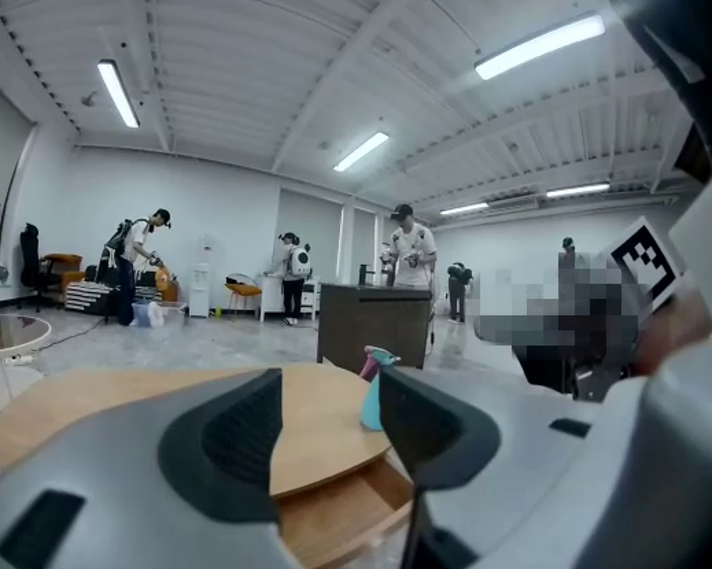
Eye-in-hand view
Is pixel (328, 359) at less than 2.2 meters from the camera? True or false?

True

Is pixel (434, 185) at less than 7.3 meters from the camera? True or false?

True

Is pixel (242, 255) at less than 6 meters from the camera? True or false?

True

Is pixel (347, 276) at less than 3 meters from the camera? True or false?

False

Is pixel (161, 206) at less than 1 meter from the camera? True or false?

False

